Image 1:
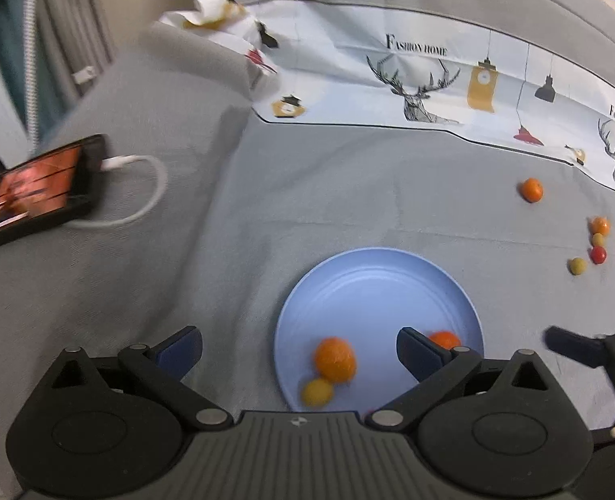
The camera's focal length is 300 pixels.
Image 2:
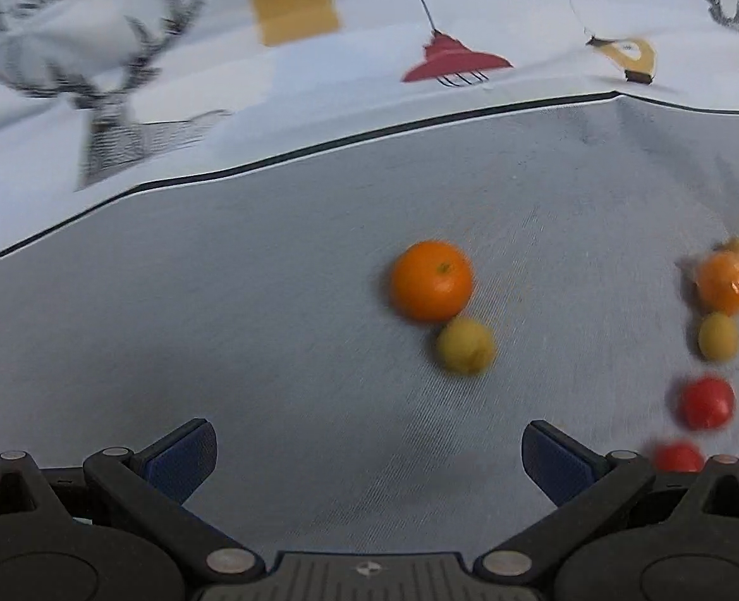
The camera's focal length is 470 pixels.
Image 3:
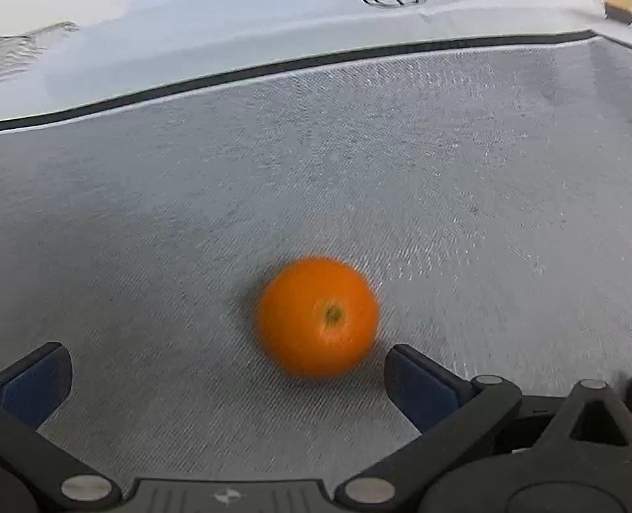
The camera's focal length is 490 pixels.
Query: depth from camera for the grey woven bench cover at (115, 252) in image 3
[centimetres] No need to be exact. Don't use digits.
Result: Sixteen centimetres
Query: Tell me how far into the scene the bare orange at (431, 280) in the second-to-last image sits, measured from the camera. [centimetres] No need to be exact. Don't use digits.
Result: Twenty centimetres
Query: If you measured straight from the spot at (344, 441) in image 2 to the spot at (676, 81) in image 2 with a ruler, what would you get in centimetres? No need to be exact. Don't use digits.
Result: Thirty-six centimetres
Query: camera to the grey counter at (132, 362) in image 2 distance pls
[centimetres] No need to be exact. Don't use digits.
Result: Twenty-one centimetres
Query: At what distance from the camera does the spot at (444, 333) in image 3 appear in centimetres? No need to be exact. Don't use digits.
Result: Sixteen centimetres
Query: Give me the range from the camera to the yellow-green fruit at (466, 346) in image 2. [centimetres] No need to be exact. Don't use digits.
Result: Twenty centimetres
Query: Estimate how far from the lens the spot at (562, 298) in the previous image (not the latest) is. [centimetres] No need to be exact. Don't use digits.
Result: Twenty-two centimetres
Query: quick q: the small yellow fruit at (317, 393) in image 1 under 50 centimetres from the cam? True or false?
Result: True
